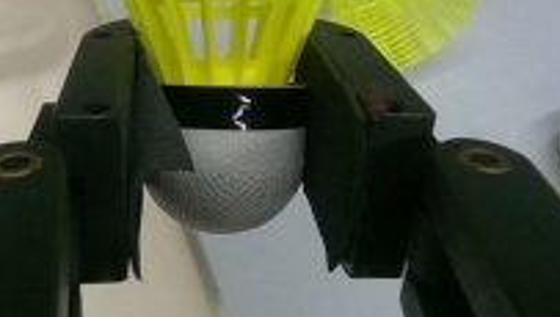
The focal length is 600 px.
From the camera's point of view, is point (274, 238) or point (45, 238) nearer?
point (45, 238)

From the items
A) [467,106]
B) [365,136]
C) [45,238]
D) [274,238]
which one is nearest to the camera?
[45,238]

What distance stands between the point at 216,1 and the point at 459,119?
22.4 centimetres

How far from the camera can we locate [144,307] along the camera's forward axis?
0.839ft

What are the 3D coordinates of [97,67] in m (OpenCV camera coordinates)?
(-0.029, -0.014, 0.091)

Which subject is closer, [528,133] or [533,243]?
[533,243]

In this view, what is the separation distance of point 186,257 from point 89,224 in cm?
18.4

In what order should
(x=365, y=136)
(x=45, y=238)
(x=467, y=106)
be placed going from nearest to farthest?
(x=45, y=238)
(x=365, y=136)
(x=467, y=106)

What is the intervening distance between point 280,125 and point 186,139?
0.016m

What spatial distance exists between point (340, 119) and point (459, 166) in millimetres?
18

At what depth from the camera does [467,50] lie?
0.305m

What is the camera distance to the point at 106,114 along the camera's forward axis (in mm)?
78

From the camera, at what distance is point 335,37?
0.105 m

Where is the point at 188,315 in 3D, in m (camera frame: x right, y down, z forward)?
(-0.040, 0.067, 0.260)

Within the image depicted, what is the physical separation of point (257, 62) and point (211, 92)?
11 millimetres

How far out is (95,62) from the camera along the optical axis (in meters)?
0.092

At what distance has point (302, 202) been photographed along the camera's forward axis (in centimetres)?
27.8

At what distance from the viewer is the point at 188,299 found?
0.261 metres

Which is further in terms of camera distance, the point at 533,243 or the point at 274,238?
the point at 274,238

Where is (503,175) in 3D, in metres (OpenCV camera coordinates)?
(0.028, 0.002, 0.080)

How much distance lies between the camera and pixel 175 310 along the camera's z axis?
0.259 meters

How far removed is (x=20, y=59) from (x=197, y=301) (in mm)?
132

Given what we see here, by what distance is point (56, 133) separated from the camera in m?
0.076
